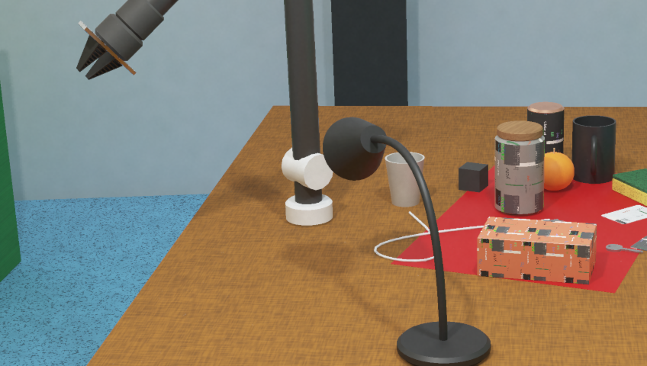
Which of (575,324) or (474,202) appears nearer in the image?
(575,324)

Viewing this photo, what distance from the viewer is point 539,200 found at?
2.239 metres

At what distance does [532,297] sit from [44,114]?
305.5 cm

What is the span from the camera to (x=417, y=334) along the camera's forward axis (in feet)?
5.811

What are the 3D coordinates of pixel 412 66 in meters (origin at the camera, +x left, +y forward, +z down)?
(-0.306, 4.609, -0.400)

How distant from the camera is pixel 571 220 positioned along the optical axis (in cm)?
221.1

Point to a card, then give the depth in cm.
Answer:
[628, 214], 222.6 cm

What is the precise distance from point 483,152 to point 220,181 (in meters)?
0.514

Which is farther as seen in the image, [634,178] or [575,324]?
[634,178]

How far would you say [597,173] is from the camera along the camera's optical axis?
7.809 feet

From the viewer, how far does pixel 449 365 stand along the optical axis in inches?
66.87

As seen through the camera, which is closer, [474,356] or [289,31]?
[474,356]

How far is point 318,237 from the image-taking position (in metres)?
2.182

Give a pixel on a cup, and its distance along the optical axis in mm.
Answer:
(403, 179), 2286 mm

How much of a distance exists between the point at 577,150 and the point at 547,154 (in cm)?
7.1

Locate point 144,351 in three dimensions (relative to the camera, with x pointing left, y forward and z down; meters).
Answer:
(0.239, 1.794, 0.226)

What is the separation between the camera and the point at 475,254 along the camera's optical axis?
6.838 ft

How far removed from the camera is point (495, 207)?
2267 millimetres

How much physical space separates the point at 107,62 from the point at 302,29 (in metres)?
0.343
